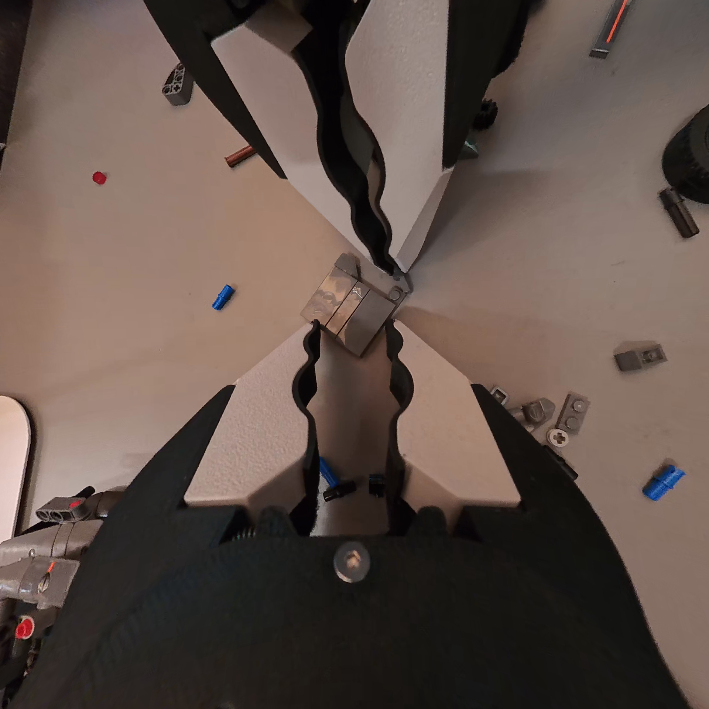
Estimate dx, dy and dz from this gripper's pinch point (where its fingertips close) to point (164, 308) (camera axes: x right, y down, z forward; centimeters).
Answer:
(-11.7, -1.2, 3.1)

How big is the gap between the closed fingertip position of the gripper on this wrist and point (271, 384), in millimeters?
69

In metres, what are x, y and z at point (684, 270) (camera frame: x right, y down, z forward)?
(0.146, -0.037, 0.131)

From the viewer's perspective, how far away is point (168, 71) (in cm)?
20.7

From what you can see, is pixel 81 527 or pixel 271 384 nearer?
pixel 271 384

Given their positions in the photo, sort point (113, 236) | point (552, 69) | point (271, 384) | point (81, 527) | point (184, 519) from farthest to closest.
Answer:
1. point (113, 236)
2. point (552, 69)
3. point (81, 527)
4. point (271, 384)
5. point (184, 519)

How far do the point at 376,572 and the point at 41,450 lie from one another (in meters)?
0.243

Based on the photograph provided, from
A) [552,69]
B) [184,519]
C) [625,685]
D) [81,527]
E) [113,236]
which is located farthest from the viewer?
[113,236]

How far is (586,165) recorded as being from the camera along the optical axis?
145 millimetres

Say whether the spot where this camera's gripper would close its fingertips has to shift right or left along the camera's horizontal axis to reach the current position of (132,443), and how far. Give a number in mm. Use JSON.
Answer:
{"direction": "left", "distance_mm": 130}

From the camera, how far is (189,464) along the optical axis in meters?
0.069

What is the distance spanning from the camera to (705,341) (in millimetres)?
126

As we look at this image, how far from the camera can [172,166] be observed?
0.196 m

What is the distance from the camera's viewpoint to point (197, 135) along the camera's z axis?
19.5 cm

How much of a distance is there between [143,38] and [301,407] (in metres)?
0.310

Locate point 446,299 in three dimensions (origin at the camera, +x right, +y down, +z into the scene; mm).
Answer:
(47, -28, 150)

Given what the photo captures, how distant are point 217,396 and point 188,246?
140mm

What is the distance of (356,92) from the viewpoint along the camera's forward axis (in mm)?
78

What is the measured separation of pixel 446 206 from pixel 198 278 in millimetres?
148

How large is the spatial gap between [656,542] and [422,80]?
0.603ft

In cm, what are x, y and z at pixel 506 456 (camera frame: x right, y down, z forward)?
(3.6, 2.4, 7.1)

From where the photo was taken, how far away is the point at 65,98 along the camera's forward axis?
22.4 centimetres

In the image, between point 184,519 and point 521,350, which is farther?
point 521,350

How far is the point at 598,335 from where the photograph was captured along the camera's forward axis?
0.442 ft

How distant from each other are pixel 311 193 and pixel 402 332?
0.064m

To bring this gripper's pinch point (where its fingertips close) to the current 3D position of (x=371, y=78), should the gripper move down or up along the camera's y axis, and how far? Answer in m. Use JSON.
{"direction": "up", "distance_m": 0.054}

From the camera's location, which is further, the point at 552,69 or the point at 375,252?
the point at 552,69
